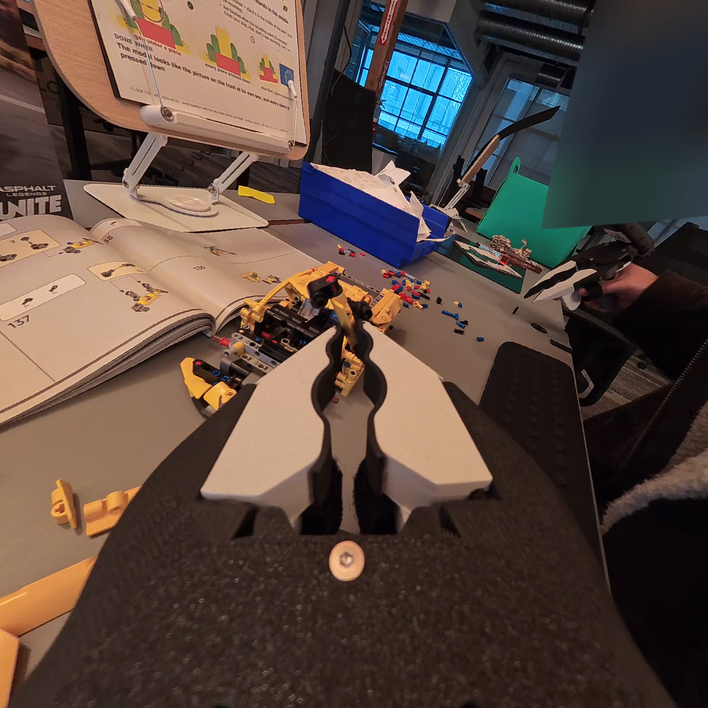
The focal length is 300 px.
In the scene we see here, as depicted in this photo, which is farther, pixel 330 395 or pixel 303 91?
pixel 303 91

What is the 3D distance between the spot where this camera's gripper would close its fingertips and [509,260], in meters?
1.108

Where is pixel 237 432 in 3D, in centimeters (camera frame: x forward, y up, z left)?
(7.8, -2.1, 3.1)

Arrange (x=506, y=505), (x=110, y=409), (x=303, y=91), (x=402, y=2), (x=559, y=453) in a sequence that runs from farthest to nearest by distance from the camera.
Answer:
(x=402, y=2)
(x=303, y=91)
(x=559, y=453)
(x=110, y=409)
(x=506, y=505)

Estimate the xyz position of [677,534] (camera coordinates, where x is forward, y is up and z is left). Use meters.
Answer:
(0.203, -0.123, -0.222)

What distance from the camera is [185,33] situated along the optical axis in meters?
0.324

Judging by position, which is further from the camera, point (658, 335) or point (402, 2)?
point (402, 2)

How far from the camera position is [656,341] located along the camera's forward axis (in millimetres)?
489

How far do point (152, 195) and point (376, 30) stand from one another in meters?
6.601

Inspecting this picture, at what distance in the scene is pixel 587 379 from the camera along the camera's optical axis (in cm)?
65.9

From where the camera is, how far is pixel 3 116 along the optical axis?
0.256 meters

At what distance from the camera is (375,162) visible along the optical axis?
16.048 ft

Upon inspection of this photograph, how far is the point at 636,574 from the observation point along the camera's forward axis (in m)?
0.209

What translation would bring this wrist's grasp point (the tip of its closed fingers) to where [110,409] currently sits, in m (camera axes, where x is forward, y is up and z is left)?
(0.039, -0.050, 0.157)

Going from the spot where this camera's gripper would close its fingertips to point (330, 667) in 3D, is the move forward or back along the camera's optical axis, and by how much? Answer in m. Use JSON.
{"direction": "back", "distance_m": 0.113}

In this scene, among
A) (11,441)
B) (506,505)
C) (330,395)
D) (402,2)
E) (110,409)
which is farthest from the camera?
(402,2)

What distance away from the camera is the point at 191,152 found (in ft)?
10.740

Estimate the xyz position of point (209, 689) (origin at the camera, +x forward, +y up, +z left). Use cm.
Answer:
(3.8, -4.2, 1.8)

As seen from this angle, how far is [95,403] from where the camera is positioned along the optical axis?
191mm

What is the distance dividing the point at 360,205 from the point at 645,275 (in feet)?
1.650

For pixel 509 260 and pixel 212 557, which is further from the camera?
pixel 509 260

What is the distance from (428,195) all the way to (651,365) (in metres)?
3.225

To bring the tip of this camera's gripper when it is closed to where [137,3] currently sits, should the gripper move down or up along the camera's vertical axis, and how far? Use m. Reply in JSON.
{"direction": "up", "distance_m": 0.323}

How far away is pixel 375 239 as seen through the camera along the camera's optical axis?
23.33 inches

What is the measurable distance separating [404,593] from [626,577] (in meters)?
0.279

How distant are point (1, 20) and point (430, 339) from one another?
48.8 centimetres

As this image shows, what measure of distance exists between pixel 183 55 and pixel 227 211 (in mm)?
221
